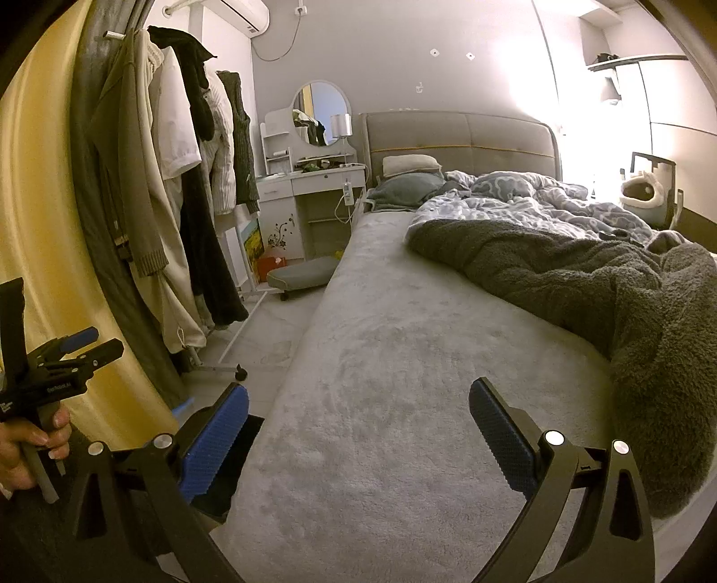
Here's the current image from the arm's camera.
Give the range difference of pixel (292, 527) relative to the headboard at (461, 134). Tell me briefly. Around -1367 millimetres, I think.
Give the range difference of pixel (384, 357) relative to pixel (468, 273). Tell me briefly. Around -152 millimetres, I think.
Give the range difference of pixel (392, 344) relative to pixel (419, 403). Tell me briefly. Around 97 millimetres, I think.
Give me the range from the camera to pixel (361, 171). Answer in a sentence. That's 1596 millimetres.
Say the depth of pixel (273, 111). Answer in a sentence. The camera is 1617 millimetres from pixel (273, 111).
